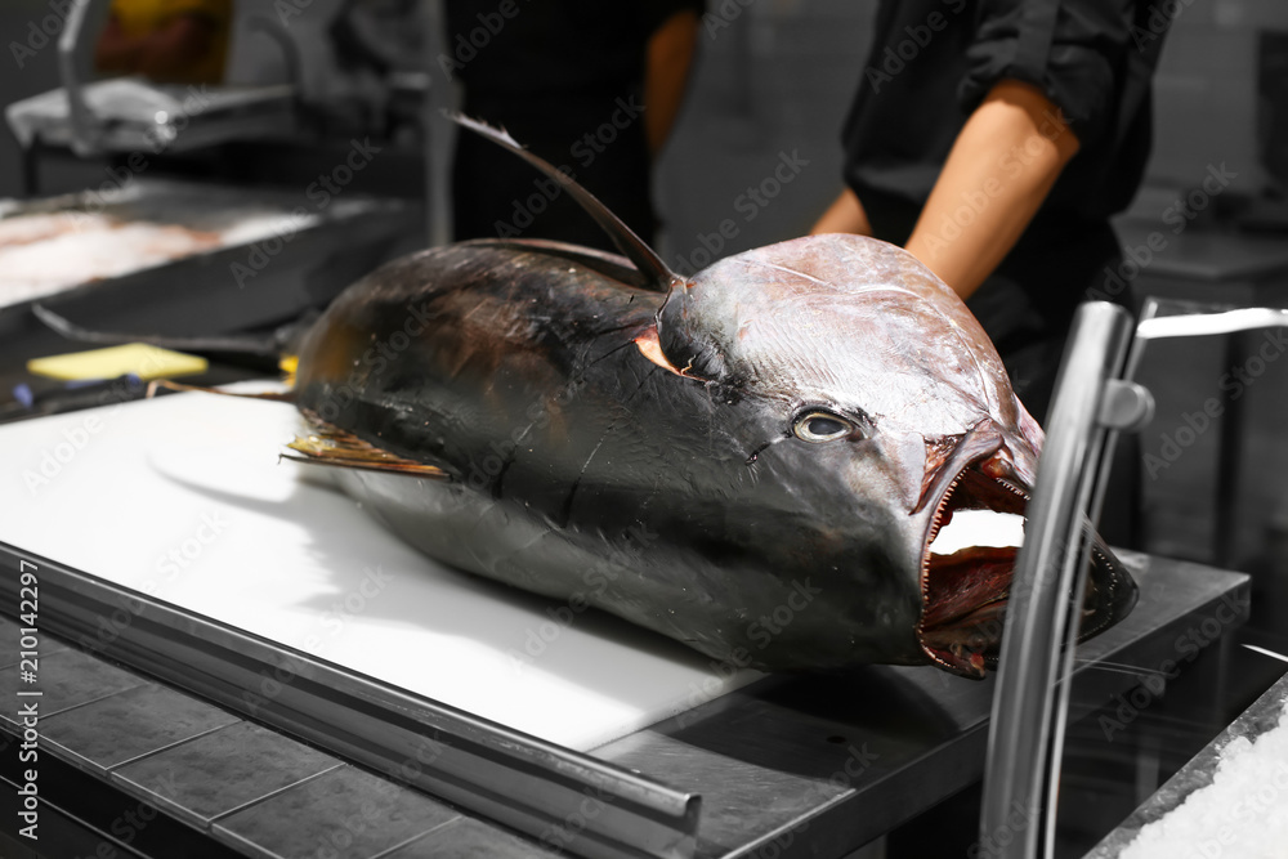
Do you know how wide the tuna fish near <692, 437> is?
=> ~0.39 m
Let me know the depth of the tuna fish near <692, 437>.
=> ~2.02 m
